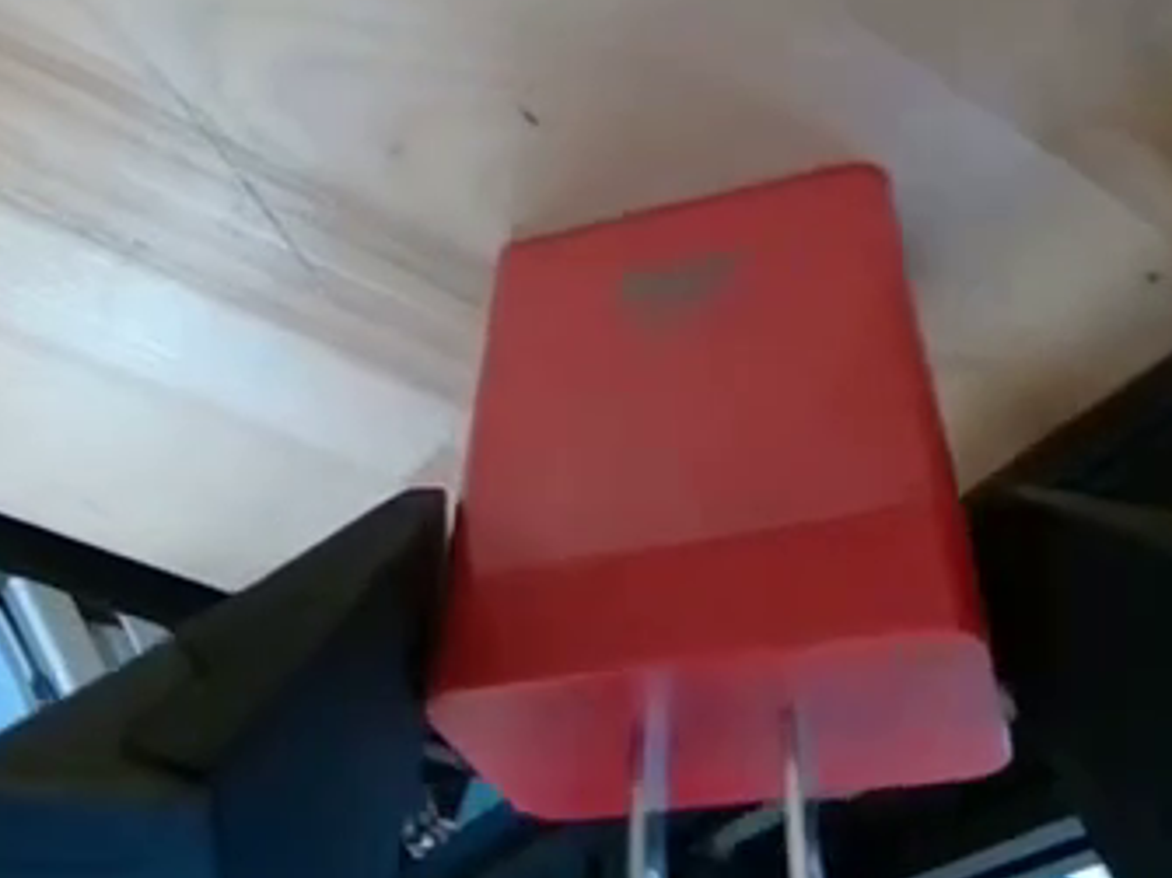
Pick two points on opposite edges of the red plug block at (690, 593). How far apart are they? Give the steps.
Physical span ≈ 4.4 cm
Edges: (438, 651), (966, 530)
Apparent span = √((966 − 438)² + (651 − 530)²) = 542 px
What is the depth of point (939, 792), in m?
0.20
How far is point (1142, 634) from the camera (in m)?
0.08
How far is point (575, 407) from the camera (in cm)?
10.8
